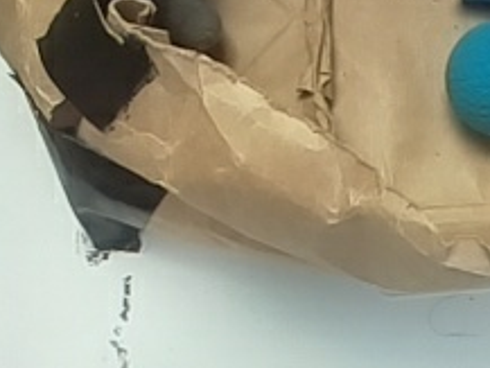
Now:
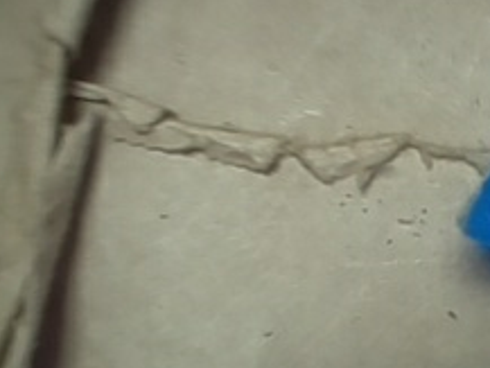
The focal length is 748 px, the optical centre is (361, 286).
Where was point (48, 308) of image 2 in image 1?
[329, 38]
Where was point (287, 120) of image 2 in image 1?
out of view
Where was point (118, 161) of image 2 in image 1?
out of view
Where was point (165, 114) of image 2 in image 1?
out of view
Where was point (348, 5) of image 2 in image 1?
out of view
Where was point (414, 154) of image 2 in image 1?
out of view
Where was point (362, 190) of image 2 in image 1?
out of view
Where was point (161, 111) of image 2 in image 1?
out of view
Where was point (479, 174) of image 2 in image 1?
out of view
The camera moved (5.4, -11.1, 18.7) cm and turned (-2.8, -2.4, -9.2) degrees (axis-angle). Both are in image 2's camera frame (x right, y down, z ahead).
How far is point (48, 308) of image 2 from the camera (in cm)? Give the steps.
Same point in image 1: (329, 38)
Lens distortion: small
With the camera's turn undone = (329, 38) rotated by (2.8, 2.4, 9.2) degrees = (404, -3)
Shift in x = 404 - 48 = 356 px
Pixels from centre = 404 - 361 = 43 px
Depth = (focal length * move right - pixels from centre * move ahead) / shift = (748 * 5.4 - 43 * 18.7) / 356 = (4039.2 - 804.1) / 356 = 3235.1 / 356 = 9.1 cm
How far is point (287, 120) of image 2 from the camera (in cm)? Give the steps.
Same point in image 1: out of view, so can't triangulate
Depth by eye ~ 9.5 cm
